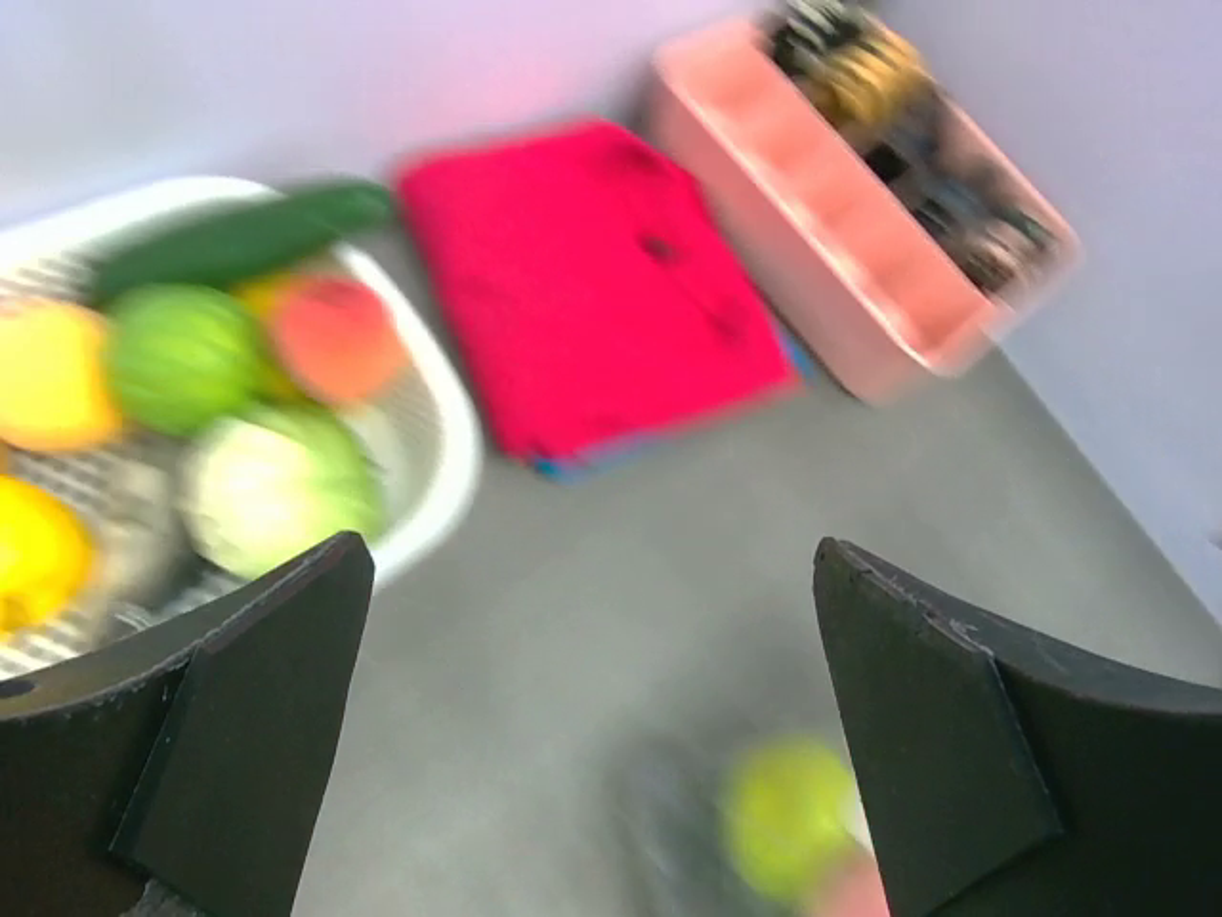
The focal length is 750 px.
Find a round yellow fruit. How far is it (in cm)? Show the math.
Pixel: (58, 405)
Endpoints: (61, 302), (61, 449)
Size in the image = 449 - 302 = 147 px
Actual size ≈ 7.3 cm
Distance = focal length · actual size / size in the image = 750 · 7.3 / 147 = 37.2 cm
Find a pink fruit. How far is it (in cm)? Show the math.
Pixel: (337, 342)
Endpoints: (307, 282), (365, 398)
Size in the image = √((365 - 307)² + (398 - 282)²) = 130 px
Actual size ≈ 6.5 cm
Distance = focal length · actual size / size in the image = 750 · 6.5 / 130 = 37.5 cm
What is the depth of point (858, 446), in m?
0.58
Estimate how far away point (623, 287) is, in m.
0.53
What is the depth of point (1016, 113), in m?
0.61
